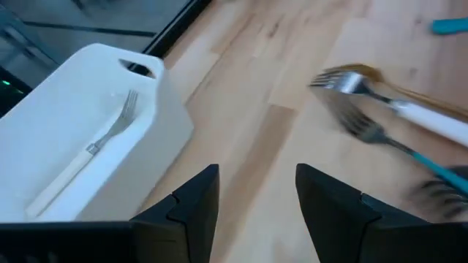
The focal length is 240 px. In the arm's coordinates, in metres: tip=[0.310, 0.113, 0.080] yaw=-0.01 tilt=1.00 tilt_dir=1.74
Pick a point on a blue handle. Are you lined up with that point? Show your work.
Blue handle: at (449, 176)
Where the gripper would land if lowered straight down: (280, 225)
Offset right in the image ≈ 0.119 m
Offset up in the image ≈ 0.022 m
Image right, in the arm's axes = (cos(yaw), sin(yaw)) = (cos(-0.01), sin(-0.01)) = (1.000, -0.010)
Image up, in the arm's axes = (-sin(yaw), cos(yaw)) = (0.010, 1.000)
Move = offset right * image right + offset up * image up = 0.119 * (1.000, -0.010) + 0.022 * (0.010, 1.000) = (0.119, 0.021) m
Target = tip + move = (0.310, 0.113) + (0.119, 0.021) = (0.429, 0.134) m
Distance to move = sqrt(0.119^2 + 0.021^2) = 0.121 m
Lined up (within 0.02 m)? 0.121 >= 0.02, so no
